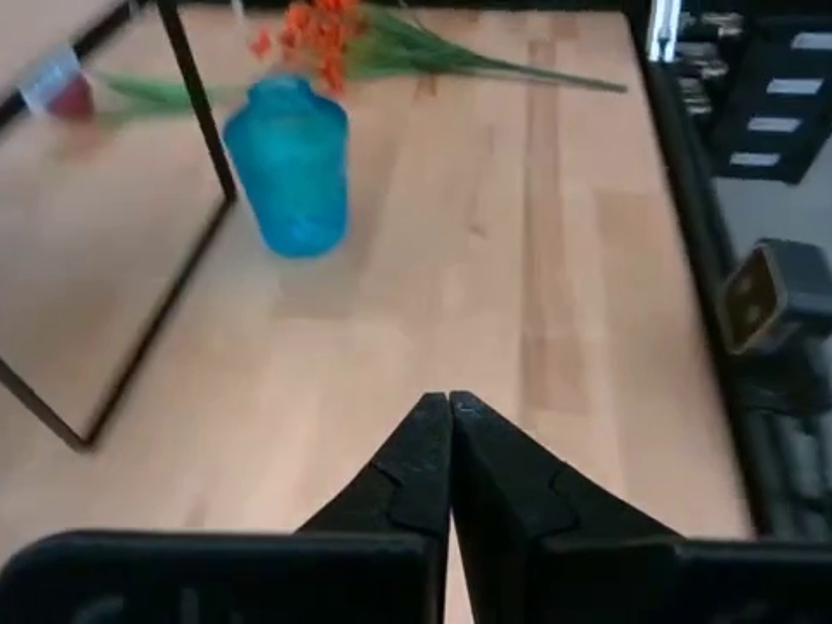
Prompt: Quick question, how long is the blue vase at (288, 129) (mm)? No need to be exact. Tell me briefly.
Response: Taking its longest dimension, the blue vase at (288, 129) measures about 105 mm.

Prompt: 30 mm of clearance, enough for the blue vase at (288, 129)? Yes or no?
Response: No.

